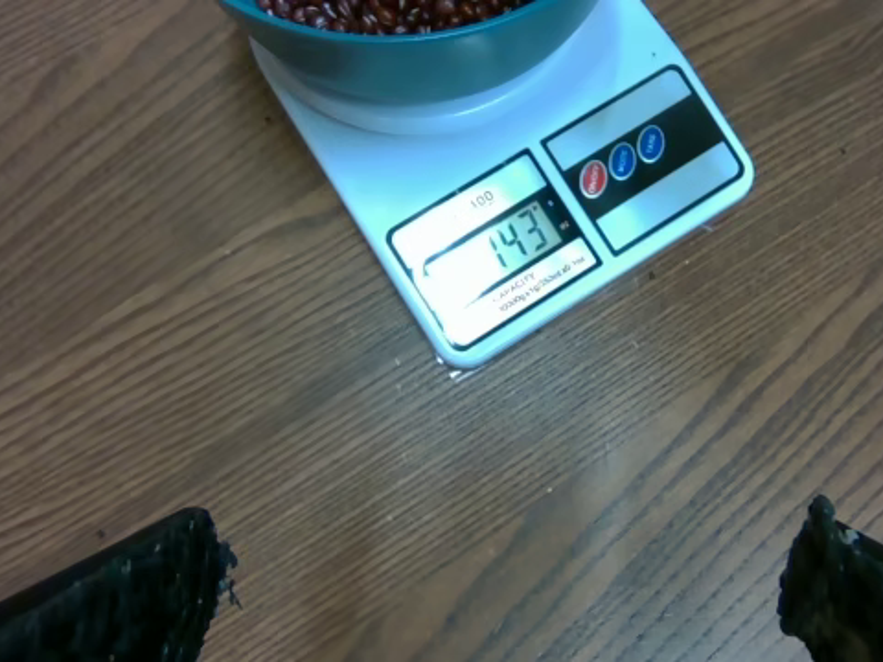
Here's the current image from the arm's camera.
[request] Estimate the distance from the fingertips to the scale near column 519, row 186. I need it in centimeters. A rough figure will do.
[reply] 17 centimeters
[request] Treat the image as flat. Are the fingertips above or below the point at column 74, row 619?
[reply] above
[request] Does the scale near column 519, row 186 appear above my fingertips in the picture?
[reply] yes
